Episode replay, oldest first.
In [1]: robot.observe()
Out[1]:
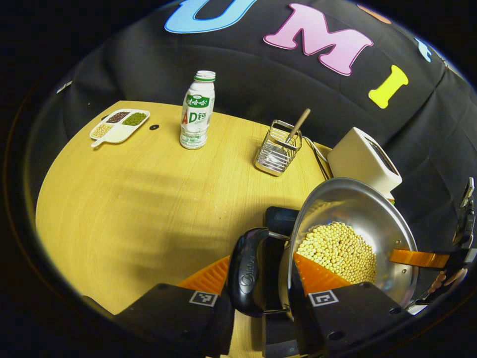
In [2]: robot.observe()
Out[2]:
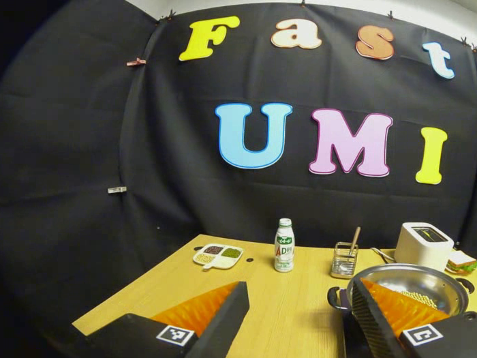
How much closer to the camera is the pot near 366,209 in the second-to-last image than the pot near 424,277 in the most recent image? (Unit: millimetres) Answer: 123 mm
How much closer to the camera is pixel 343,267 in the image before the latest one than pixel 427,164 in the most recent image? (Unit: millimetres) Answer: 518 mm
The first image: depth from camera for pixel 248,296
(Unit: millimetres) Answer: 74 mm
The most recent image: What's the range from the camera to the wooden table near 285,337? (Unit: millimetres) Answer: 345 mm
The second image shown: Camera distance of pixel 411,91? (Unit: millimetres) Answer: 659 mm
